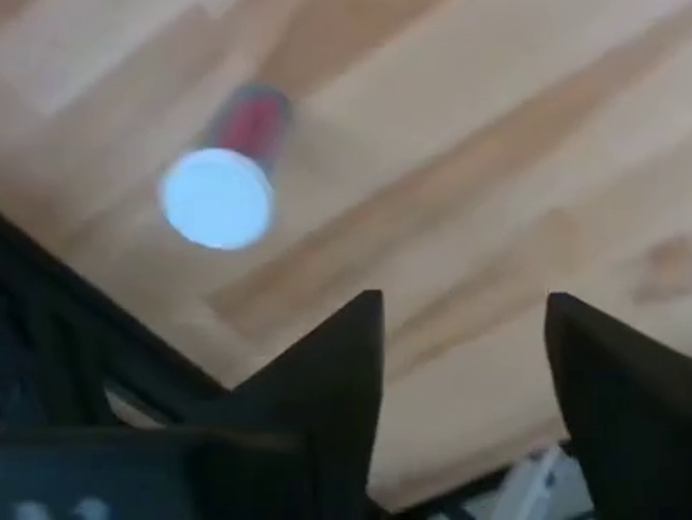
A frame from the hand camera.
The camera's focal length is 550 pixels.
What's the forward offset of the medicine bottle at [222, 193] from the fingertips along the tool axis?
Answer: 4.5 cm
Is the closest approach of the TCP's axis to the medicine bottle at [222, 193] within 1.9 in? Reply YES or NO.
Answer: NO
